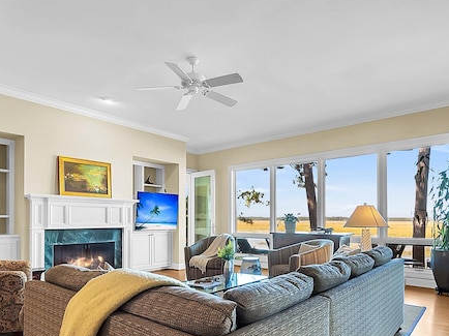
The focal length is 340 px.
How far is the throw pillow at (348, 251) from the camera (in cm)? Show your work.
Edges: (334, 254), (360, 250)
Real size ≈ 27.5 cm
Size in pixels = √((360 - 334)² + (254 - 250)²) = 26 px
Depth = focal length · real size / size in pixels = 340 · 27.5 / 26 = 359.6 cm
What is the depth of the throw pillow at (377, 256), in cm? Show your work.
Edges: (362, 252), (392, 257)
Real size ≈ 26.1 cm
Size in pixels = √((392 - 362)² + (257 - 252)²) = 30 px
Depth = focal length · real size / size in pixels = 340 · 26.1 / 30 = 295.8 cm
